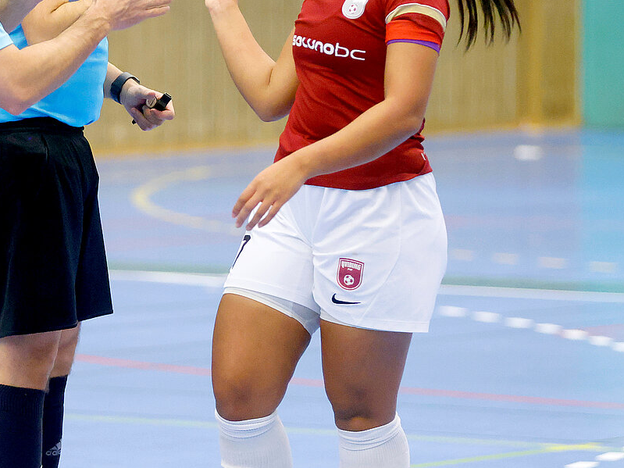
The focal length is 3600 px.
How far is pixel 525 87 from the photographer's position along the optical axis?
37695mm

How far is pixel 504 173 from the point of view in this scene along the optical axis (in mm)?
29087

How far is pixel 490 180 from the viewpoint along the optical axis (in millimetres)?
28029

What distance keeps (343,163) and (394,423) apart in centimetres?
62

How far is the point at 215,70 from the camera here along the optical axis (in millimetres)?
33642

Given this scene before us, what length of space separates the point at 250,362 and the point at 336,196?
41 centimetres

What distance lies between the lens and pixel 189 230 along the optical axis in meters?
22.6

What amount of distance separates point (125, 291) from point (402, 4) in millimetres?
10544

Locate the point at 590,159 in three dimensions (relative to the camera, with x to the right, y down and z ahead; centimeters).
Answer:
(242, -64, 3129)

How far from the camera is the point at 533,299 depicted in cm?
1768

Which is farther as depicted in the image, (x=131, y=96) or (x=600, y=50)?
(x=600, y=50)

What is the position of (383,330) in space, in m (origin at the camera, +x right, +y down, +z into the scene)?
(0.15, 0.21, 7.73)

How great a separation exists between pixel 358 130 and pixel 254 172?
21.8m

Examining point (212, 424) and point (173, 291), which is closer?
point (212, 424)

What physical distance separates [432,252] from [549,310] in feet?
30.2

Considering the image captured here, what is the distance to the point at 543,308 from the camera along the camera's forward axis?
56.4ft

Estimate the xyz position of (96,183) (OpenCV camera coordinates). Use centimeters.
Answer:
(-52, -12, 875)

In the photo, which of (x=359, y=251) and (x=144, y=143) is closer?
(x=359, y=251)

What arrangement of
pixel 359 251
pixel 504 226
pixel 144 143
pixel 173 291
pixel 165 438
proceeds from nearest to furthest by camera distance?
pixel 359 251, pixel 165 438, pixel 173 291, pixel 504 226, pixel 144 143

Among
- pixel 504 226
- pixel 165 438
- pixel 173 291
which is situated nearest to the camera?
pixel 165 438

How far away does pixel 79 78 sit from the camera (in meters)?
8.46

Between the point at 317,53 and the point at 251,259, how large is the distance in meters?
0.48

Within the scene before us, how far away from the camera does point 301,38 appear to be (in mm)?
8022
